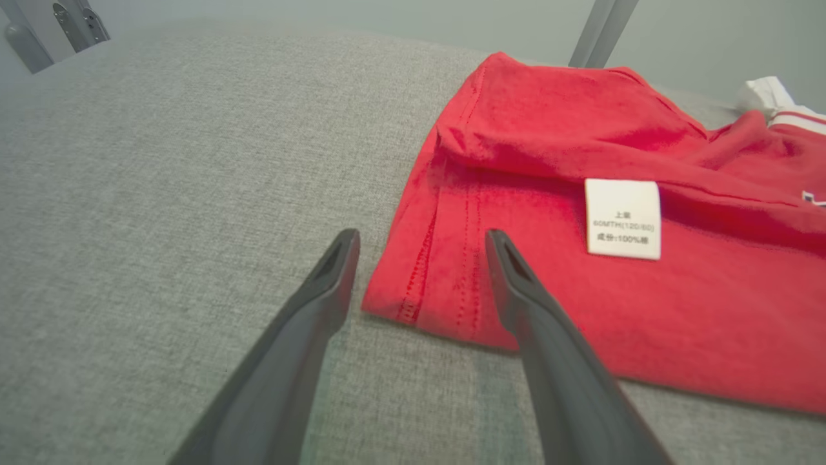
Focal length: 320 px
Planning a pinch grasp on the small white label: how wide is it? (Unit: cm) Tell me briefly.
Roughly 2.9 cm.
